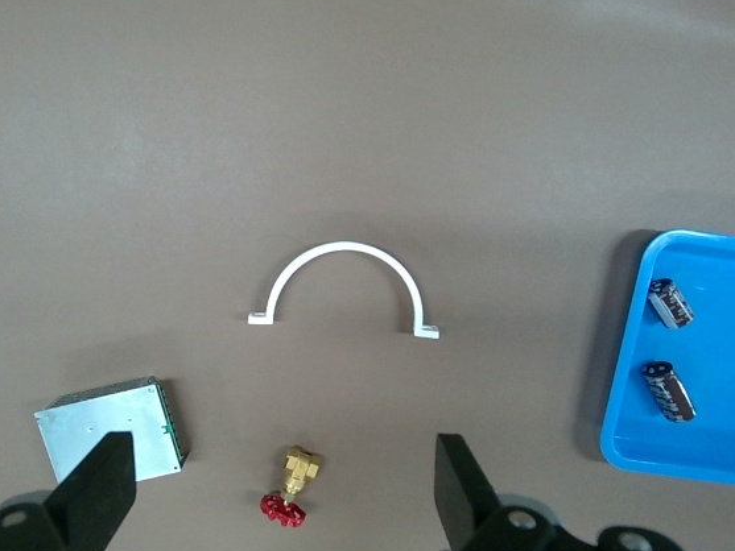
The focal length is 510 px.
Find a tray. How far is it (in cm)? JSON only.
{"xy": [639, 440], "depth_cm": 57.3}
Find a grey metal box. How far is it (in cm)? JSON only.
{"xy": [73, 423], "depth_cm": 52.2}
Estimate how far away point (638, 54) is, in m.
0.520
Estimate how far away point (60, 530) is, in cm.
10.8
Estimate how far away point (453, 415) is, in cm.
56.6
